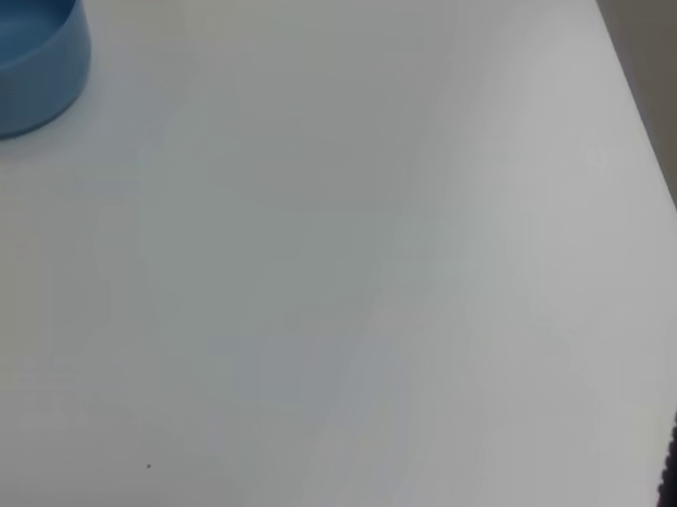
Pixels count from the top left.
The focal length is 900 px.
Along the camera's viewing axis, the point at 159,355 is 0.42 m out.
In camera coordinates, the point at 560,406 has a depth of 0.41 m.
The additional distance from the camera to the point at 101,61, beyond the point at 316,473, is 0.15 m.
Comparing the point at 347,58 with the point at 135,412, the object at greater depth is the point at 347,58.
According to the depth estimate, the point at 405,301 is 0.44 m from the camera.
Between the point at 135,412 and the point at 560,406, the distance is 0.19 m.
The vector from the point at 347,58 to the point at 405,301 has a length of 0.18 m.
